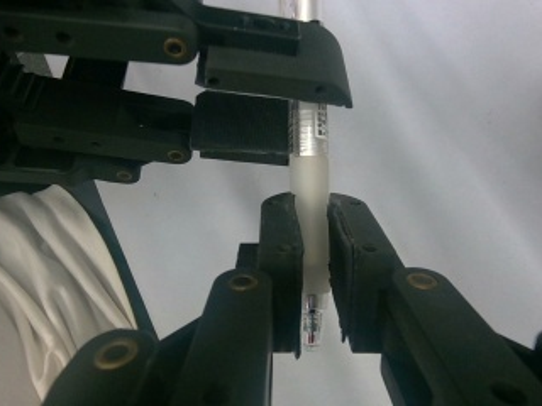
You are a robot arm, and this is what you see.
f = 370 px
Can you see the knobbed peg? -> No.
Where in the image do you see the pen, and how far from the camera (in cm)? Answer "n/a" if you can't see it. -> (310, 181), 9 centimetres
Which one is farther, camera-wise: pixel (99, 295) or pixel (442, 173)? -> pixel (99, 295)
